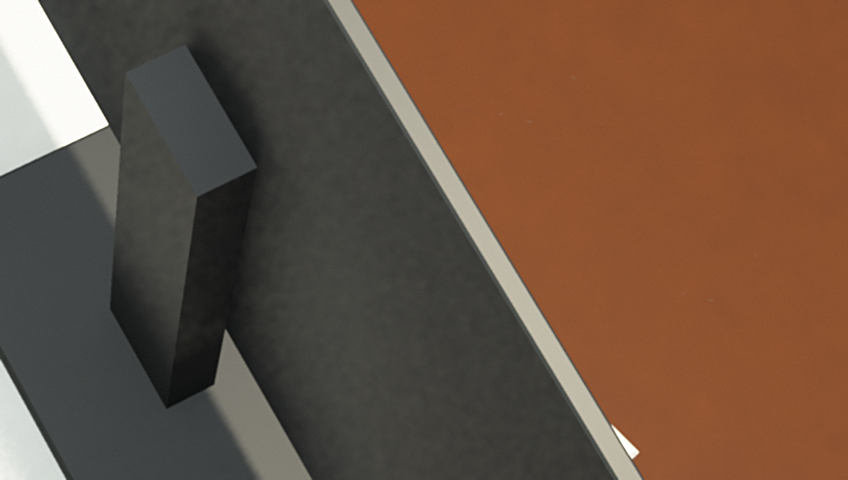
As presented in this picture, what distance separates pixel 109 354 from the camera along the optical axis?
1203 mm

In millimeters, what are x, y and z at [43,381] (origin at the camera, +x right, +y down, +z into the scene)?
(-174, 65, 1195)

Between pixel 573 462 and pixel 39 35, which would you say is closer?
pixel 573 462

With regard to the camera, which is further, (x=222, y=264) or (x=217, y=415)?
(x=217, y=415)

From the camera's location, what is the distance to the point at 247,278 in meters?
1.055

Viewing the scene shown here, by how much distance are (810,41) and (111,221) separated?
4.092 feet

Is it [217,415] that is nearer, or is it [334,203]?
[334,203]

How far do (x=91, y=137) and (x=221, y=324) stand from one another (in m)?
0.163

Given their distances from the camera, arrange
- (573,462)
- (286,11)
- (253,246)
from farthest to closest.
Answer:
(253,246) → (286,11) → (573,462)

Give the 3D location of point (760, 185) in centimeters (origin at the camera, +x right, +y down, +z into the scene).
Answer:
(29.6, -4.8, 230.2)

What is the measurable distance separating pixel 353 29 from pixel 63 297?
45.0 centimetres

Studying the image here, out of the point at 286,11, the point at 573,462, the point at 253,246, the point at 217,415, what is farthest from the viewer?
the point at 217,415

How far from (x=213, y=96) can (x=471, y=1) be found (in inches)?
54.32

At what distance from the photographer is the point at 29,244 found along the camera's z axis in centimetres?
121.7

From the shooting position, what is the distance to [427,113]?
2.283 metres

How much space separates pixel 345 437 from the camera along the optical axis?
3.375 ft

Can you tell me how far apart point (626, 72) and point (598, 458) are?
158.2 cm

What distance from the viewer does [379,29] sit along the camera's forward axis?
7.563ft

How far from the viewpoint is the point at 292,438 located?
3.660 ft

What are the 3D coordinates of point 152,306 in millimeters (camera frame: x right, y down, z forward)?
(-116, 28, 1116)

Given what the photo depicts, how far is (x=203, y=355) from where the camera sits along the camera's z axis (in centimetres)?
114.8

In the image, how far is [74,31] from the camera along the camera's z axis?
113.7 centimetres

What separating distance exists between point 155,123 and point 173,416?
0.894 feet
